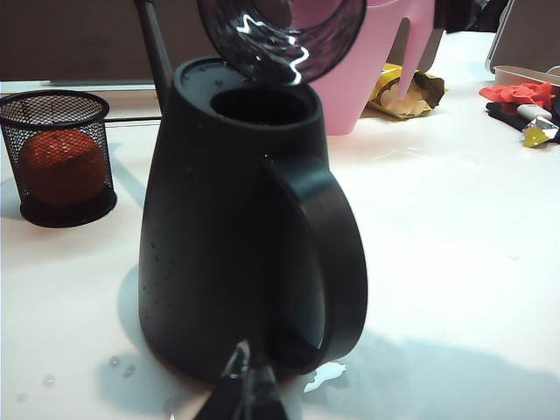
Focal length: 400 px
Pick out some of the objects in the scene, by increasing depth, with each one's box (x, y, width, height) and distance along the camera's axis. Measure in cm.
- black watering can: [136, 0, 232, 381]; 19.7 cm
- black mesh pen holder: [0, 90, 116, 138]; 33.2 cm
- red ball: [18, 129, 88, 78]; 34.0 cm
- pink pitcher: [290, 0, 145, 135]; 57.5 cm
- silver foil wrapper: [522, 116, 38, 31]; 67.0 cm
- yellow snack bag: [368, 63, 77, 56]; 76.2 cm
- red cloth: [479, 82, 76, 28]; 82.8 cm

